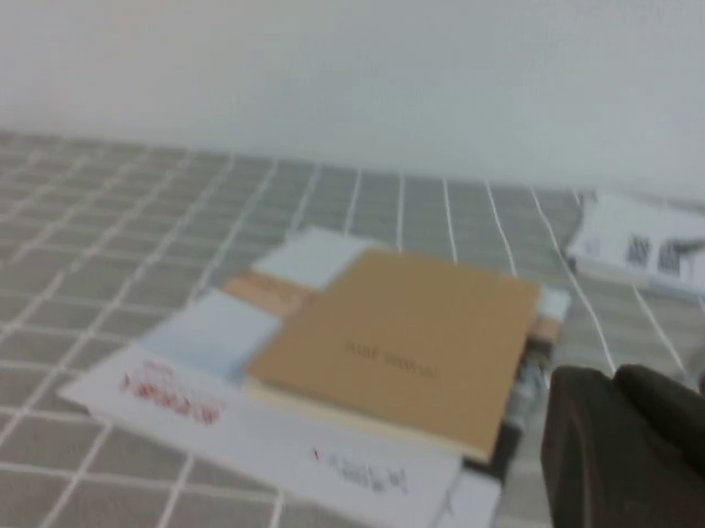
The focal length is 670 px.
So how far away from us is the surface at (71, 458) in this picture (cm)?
33.5 centimetres

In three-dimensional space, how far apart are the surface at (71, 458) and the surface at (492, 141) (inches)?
22.2 inches

